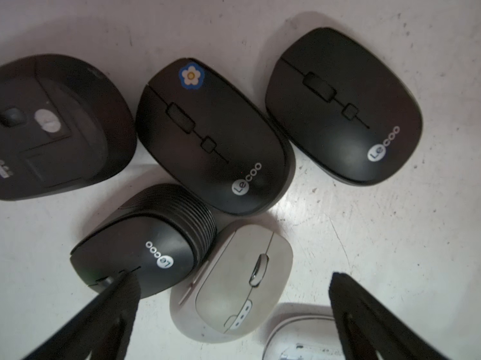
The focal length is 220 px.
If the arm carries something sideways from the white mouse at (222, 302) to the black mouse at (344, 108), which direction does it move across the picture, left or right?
right
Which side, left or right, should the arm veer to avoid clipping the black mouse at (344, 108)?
left
